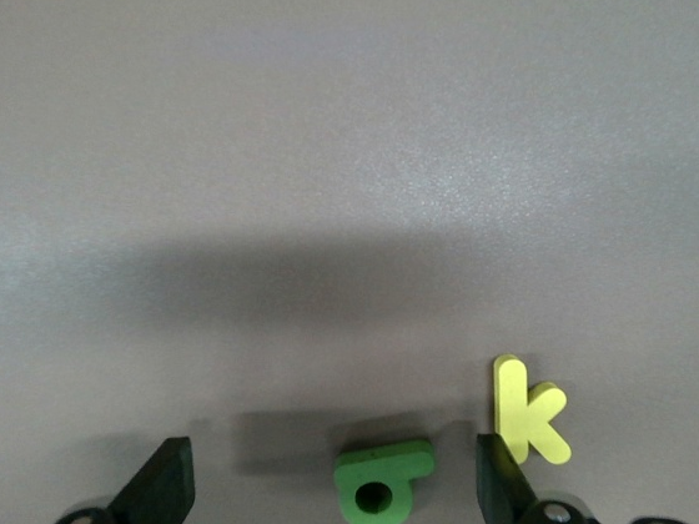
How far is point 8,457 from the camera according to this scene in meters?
0.17

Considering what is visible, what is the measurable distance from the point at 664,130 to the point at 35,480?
0.774 ft

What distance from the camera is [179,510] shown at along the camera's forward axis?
13.9 centimetres

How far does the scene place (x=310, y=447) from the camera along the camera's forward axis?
0.16 metres

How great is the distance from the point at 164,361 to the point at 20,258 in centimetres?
5.8

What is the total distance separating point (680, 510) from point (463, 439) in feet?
0.24

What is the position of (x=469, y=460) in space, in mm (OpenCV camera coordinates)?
(40, 65, 156)

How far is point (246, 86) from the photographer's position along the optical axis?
15.5 centimetres

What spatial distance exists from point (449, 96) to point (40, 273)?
14.5 centimetres

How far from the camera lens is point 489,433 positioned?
155mm

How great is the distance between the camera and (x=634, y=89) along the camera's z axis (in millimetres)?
146

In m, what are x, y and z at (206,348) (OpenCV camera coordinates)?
(-0.047, 0.029, 0.160)

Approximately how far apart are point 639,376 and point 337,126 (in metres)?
0.12

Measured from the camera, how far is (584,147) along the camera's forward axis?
0.15 meters

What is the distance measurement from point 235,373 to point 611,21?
0.533 feet

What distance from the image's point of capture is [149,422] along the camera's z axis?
16.2 centimetres

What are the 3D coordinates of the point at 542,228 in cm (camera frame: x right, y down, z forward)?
(6.1, -1.0, 15.0)

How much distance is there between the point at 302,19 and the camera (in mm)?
152
